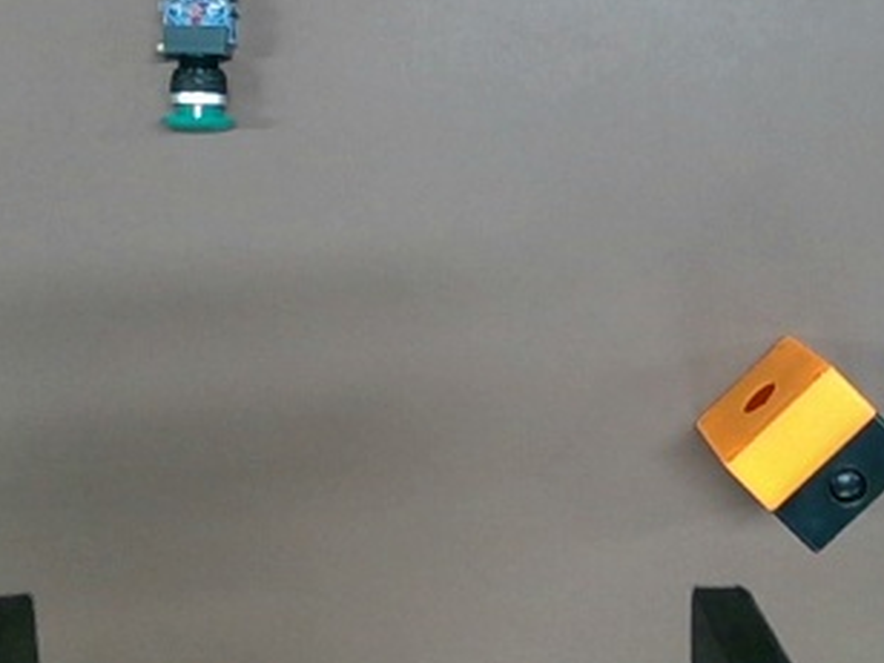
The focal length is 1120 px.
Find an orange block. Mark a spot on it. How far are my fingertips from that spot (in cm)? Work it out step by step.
Where the fingertips would meet: at (366, 609), depth ≈ 16.4 cm
Orange block: at (787, 417), depth ≈ 54.3 cm
Ahead = object depth - fingertip depth = 54.3 - 16.4 = 37.9 cm
Right of the fingertips ≈ 18.1 cm
Down from the fingertips ≈ 4.4 cm
Distance = √(ahead² + right² + down²) = √(37.9² + 18.1² + 4.4²) = 42.2 cm
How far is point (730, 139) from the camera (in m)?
0.605
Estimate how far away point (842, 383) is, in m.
0.541
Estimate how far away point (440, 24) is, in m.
0.601
